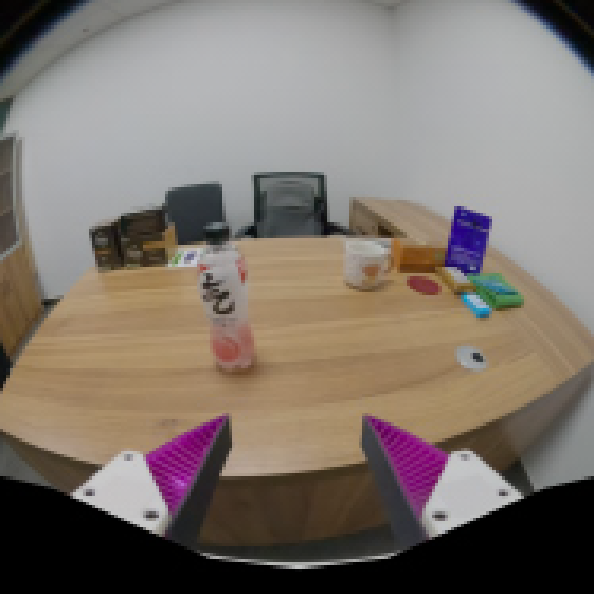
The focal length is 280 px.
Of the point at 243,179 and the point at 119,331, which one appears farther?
the point at 243,179

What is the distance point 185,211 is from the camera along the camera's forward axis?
1.55m

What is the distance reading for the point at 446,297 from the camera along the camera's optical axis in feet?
1.98

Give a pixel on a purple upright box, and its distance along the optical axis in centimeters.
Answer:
[471, 239], 67.5 centimeters

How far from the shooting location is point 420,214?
1352 mm

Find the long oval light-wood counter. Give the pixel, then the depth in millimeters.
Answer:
(135, 392), 346 millimeters

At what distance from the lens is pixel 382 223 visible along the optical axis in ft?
4.00

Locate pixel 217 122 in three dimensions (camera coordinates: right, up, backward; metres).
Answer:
(-0.526, 1.177, -1.527)

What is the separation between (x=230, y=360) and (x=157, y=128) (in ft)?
6.09

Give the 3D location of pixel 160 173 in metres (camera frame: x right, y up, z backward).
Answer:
(-0.942, 0.877, -1.620)

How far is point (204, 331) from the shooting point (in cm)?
47.6

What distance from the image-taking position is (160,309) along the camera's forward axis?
0.54 m

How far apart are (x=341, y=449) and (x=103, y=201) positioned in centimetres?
218.2

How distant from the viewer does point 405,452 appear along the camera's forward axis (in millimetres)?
101

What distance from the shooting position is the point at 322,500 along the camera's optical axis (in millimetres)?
355

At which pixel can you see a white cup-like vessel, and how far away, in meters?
(366, 265), 0.574 meters

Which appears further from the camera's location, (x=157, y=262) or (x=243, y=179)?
(x=243, y=179)

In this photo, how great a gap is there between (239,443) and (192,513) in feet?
0.80

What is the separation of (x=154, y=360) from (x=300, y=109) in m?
1.83
